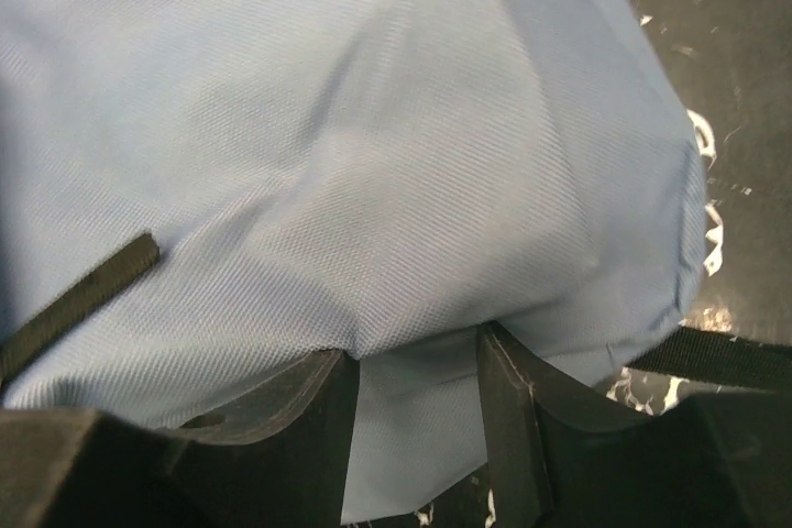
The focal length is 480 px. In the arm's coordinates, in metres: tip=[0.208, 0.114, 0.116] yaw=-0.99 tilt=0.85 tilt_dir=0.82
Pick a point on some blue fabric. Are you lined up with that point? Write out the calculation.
Blue fabric: at (404, 169)
Going straight down, the gripper lands at: (420, 330)
Gap right in the image ≈ -0.006 m
Gap up in the image ≈ 0.049 m
Image right, in the arm's axes = (cos(yaw), sin(yaw)) = (cos(-0.99), sin(-0.99)) = (0.549, -0.836)
Image up, in the arm's axes = (-sin(yaw), cos(yaw)) = (0.836, 0.549)
Move = gap right · image right + gap up · image up = -0.006 · (0.549, -0.836) + 0.049 · (0.836, 0.549) = (0.038, 0.032) m
New position = tip + move = (0.208, 0.114) + (0.038, 0.032) = (0.246, 0.146) m
Distance to move = √(0.038² + 0.032²) = 0.050 m
Lined up (within 0.02 m)? 0.050 ≥ 0.02, so no
